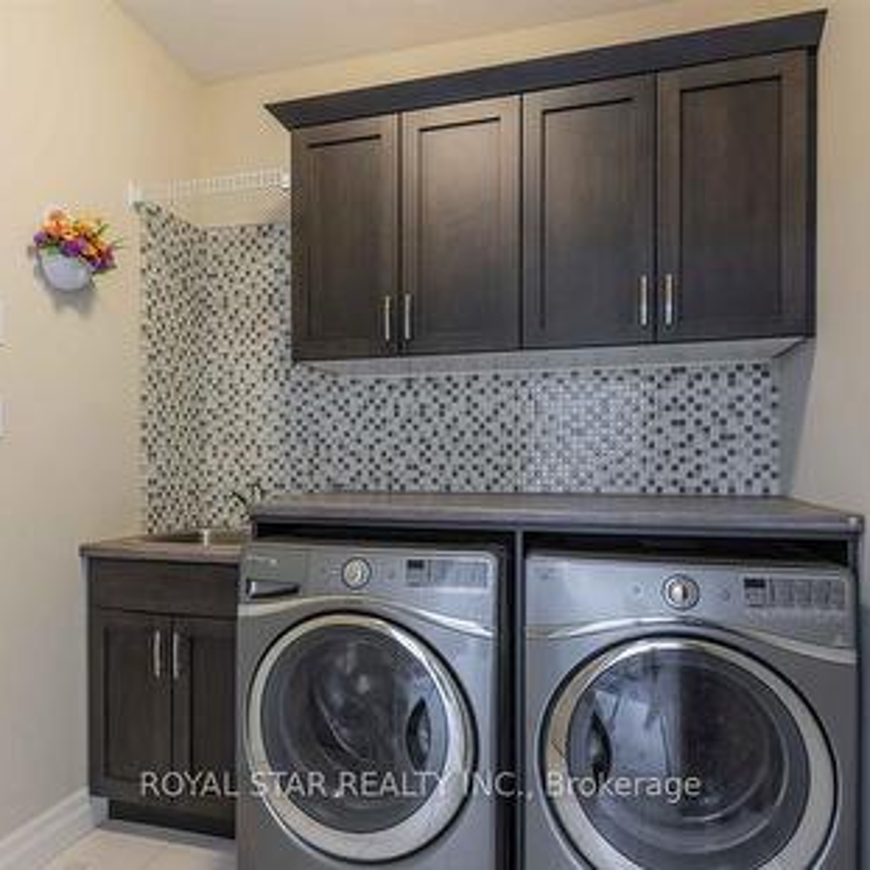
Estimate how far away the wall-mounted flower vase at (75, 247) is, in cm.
203.5
